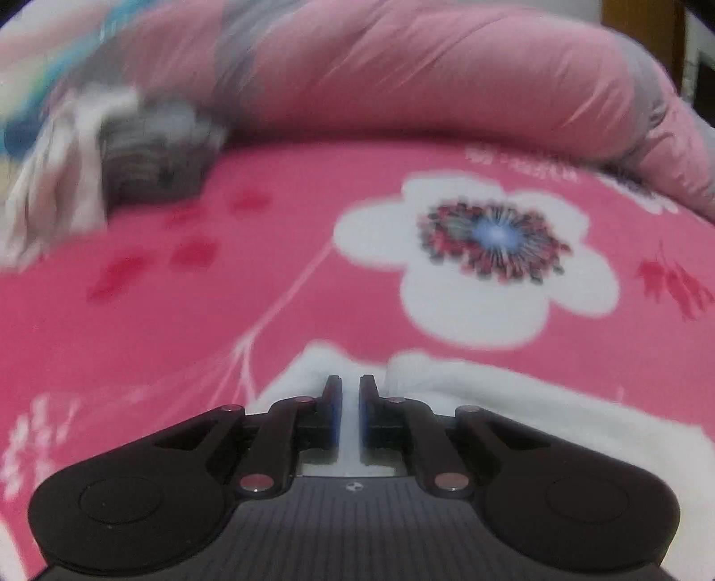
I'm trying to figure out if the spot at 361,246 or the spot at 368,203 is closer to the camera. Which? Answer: spot at 361,246
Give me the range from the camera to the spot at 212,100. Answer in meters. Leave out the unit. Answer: 0.356
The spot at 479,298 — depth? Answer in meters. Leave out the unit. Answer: 0.200
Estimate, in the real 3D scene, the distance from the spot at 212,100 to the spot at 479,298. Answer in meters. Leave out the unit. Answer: 0.413
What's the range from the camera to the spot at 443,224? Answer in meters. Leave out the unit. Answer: 0.259
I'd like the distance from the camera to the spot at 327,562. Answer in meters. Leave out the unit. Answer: 0.038
